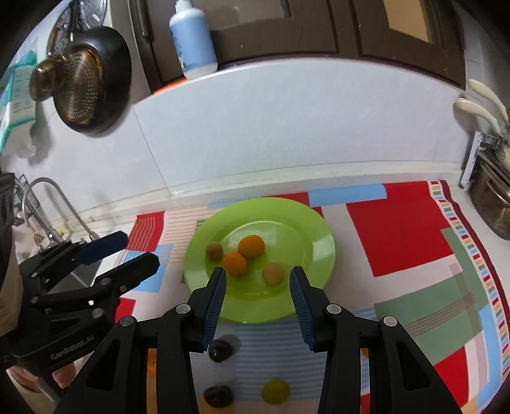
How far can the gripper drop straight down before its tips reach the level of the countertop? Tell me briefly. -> I'd estimate 119 mm.
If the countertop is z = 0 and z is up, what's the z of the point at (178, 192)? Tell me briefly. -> Its height is 43 mm.
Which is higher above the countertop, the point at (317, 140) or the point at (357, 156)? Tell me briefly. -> The point at (317, 140) is higher.
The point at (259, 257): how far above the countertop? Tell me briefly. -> Its height is 0 mm.
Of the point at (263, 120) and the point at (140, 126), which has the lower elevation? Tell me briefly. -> The point at (263, 120) is lower.
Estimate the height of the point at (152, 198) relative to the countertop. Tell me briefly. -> Its height is 44 mm.
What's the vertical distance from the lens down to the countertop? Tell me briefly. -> It's 233 mm up.
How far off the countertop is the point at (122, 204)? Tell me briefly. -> Its height is 46 mm.
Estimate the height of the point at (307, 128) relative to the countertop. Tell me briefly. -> It's 128 mm up.
